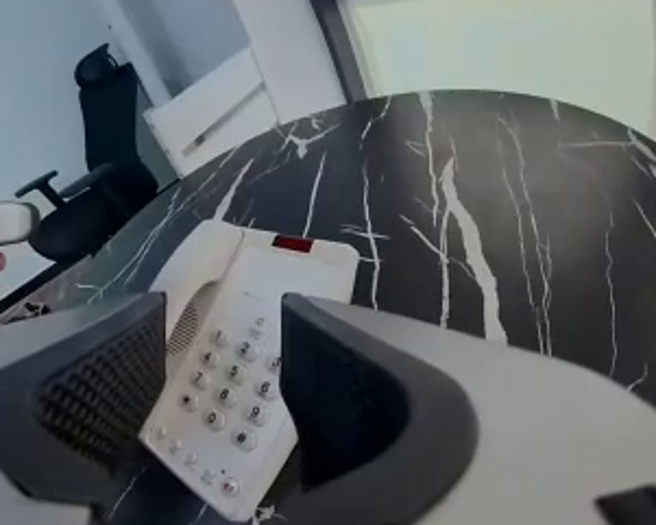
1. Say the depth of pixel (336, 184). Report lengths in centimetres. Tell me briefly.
Around 40.8 centimetres.
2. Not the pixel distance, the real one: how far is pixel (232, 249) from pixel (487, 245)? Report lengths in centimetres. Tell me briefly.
I'd say 21.3 centimetres.
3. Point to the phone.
(229, 404)
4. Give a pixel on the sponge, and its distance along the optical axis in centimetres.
No sponge in view, so I can't say.
